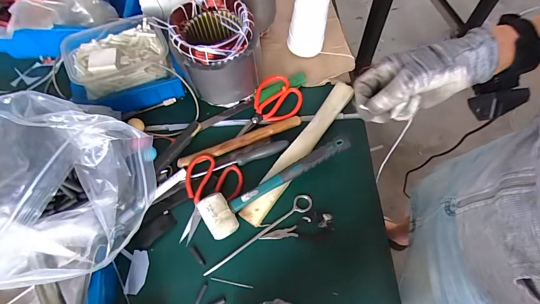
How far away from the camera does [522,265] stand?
11.14 inches

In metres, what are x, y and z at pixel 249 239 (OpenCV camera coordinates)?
(-0.035, 0.152, 0.543)

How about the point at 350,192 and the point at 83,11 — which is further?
the point at 83,11

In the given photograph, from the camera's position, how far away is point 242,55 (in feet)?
1.81

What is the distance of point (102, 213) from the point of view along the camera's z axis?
1.423 feet

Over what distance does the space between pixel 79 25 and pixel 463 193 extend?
75.3cm

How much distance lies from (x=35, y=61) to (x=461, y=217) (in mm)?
853

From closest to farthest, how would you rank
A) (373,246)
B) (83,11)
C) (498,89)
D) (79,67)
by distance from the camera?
(498,89)
(373,246)
(79,67)
(83,11)

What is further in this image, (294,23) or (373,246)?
(294,23)

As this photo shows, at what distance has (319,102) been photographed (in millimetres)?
660

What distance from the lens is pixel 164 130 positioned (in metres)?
0.64

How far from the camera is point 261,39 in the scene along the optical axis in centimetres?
73.7

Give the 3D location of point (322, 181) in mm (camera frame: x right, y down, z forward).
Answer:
(99, 55, 575)

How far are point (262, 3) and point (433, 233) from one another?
21.67 inches

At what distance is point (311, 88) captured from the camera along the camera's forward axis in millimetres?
671

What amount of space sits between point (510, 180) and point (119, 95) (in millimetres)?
622

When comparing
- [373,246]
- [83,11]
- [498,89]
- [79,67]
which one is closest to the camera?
[498,89]

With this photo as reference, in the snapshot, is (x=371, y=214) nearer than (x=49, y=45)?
Yes

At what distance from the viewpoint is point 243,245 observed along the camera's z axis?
54.0 cm

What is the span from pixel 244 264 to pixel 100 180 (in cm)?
25.7

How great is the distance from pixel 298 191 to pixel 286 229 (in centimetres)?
7.4

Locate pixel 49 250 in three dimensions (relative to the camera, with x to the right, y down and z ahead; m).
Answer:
(-0.265, 0.120, 0.392)

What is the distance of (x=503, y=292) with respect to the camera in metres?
0.33
